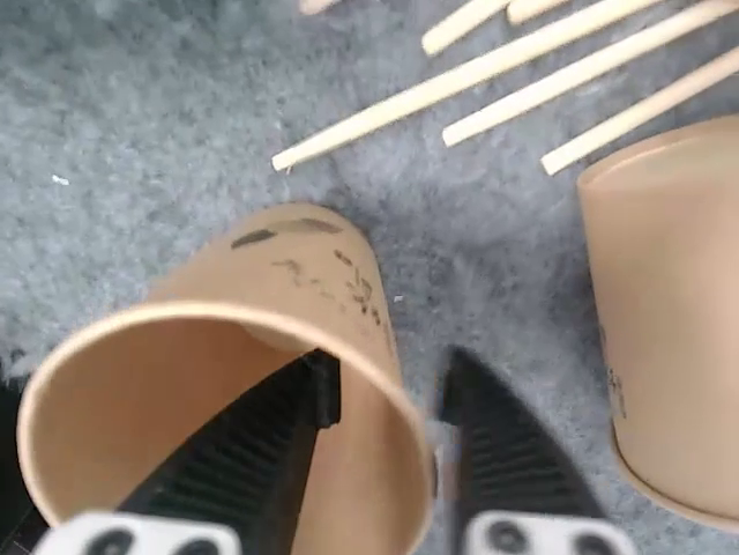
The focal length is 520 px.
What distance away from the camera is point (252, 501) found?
8.4 cm

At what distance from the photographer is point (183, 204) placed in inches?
6.42

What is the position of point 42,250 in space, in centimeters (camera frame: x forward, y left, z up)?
(17.0, 10.4, 0.7)

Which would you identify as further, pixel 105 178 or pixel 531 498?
pixel 105 178

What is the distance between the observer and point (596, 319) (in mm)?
180

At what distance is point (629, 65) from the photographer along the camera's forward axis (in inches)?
5.70

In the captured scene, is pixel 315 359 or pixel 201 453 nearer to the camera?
pixel 201 453

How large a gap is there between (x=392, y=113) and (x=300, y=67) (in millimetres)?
28

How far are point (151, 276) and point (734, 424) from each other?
0.17 m

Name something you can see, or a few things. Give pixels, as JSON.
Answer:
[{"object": "paper cup", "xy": [209, 394]}]

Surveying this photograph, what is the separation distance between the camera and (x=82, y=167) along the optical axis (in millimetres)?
159

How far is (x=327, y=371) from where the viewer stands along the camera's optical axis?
12.3 cm

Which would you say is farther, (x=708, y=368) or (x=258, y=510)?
(x=708, y=368)

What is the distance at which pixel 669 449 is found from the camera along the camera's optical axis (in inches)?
5.14

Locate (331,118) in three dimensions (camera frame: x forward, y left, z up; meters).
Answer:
(0.151, 0.009, 0.044)

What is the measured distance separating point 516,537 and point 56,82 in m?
0.16

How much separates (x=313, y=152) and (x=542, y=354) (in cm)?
10.6

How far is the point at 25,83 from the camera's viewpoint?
0.15m
